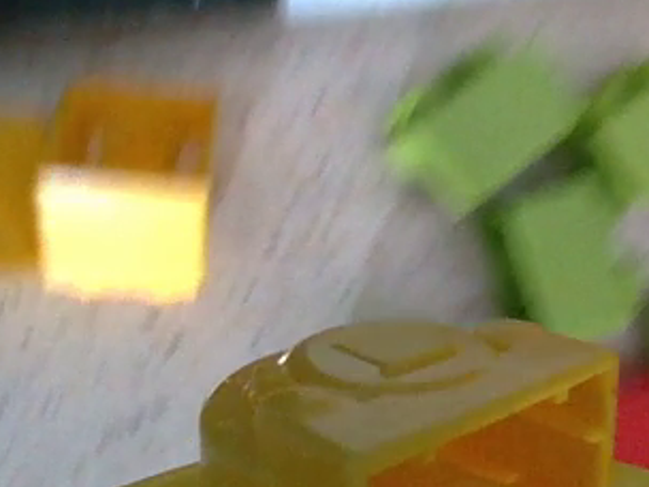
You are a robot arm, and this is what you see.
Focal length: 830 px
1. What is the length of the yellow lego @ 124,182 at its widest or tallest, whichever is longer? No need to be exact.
0.04 m.
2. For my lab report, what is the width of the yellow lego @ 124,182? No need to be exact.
0.03 m.
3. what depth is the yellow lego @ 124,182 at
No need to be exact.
0.15 m.
